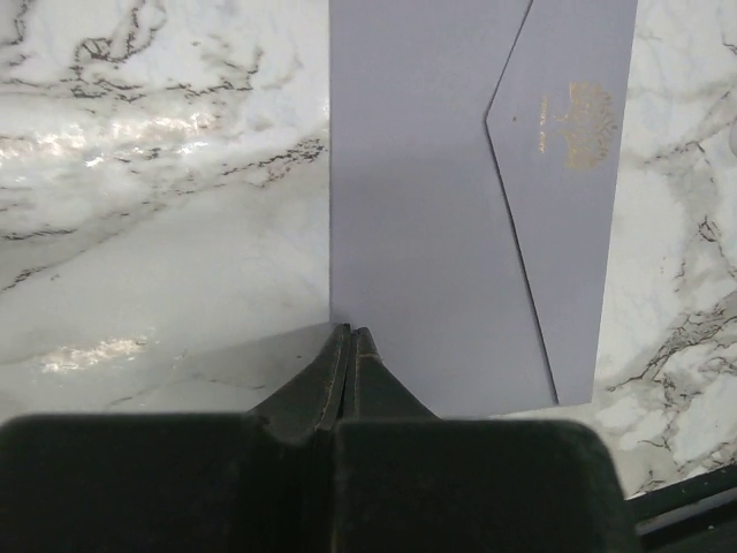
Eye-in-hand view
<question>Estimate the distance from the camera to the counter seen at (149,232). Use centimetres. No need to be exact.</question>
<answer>13 cm</answer>
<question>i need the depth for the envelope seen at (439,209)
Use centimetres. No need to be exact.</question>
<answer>16 cm</answer>
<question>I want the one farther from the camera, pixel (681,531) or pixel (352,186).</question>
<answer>pixel (681,531)</answer>
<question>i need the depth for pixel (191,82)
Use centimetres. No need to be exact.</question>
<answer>13 cm</answer>
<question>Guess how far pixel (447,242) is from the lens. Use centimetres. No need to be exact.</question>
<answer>16 cm</answer>
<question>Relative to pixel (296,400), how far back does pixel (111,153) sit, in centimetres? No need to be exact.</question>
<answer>4 cm</answer>
